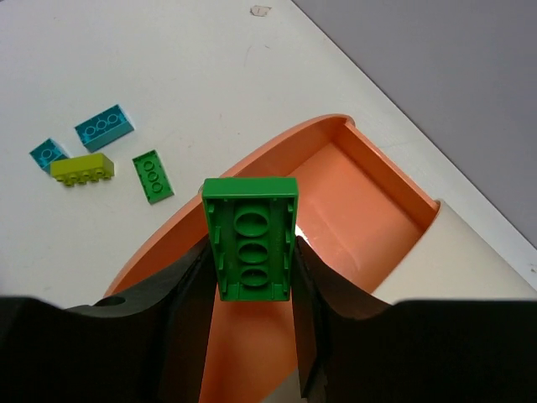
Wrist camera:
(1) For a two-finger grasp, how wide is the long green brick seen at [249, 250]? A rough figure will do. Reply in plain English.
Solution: The estimated width of the long green brick seen at [249, 250] is 3 centimeters.
